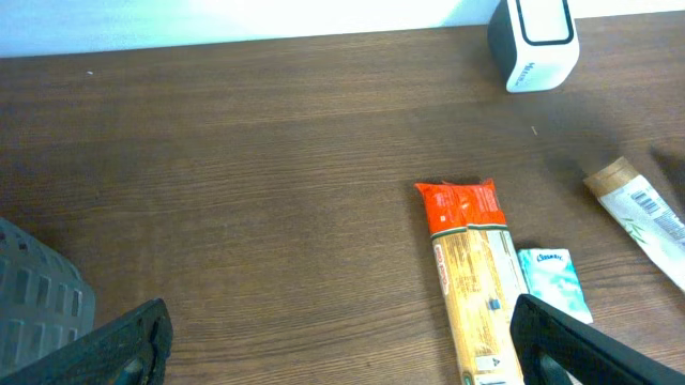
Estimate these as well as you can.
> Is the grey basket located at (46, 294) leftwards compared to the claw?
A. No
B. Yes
B
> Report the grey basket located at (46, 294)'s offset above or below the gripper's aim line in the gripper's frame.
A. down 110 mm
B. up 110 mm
A
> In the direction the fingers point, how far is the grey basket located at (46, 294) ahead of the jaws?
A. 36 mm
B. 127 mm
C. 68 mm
B
